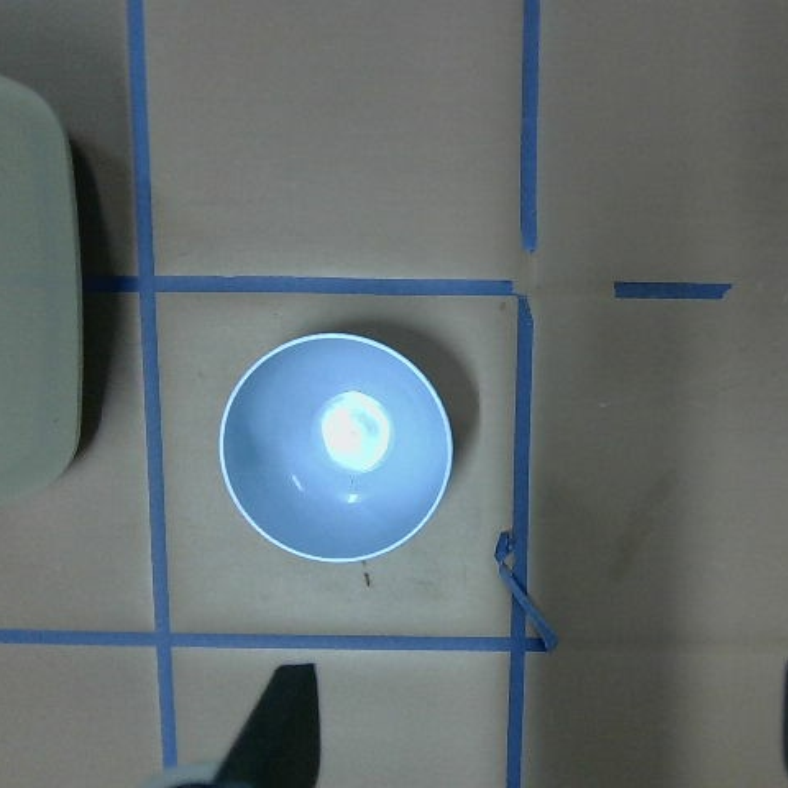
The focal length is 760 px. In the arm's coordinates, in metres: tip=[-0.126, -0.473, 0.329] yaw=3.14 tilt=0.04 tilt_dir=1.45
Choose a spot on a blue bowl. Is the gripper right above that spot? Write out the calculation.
Blue bowl: at (334, 435)
Going straight down, the gripper lands at: (518, 411)
Error right in the image ~ -0.120 m
Error up in the image ~ -0.014 m
Image right, in the arm's axes = (cos(yaw), sin(yaw)) = (cos(3.14), sin(3.14)) = (-1.000, 0.002)
Image up, in the arm's axes = (-sin(yaw), cos(yaw)) = (-0.002, -1.000)
Move = error right * image right + error up * image up = -0.120 * (-1.000, 0.002) + (-0.014) * (-0.002, -1.000) = (0.120, 0.014) m
Target = tip + move = (-0.126, -0.473) + (0.120, 0.014) = (-0.006, -0.459) m
Distance to move = sqrt(0.120**2 + 0.014**2) = 0.121 m
Lined up (within 0.02 m)? 0.121 >= 0.02, so no
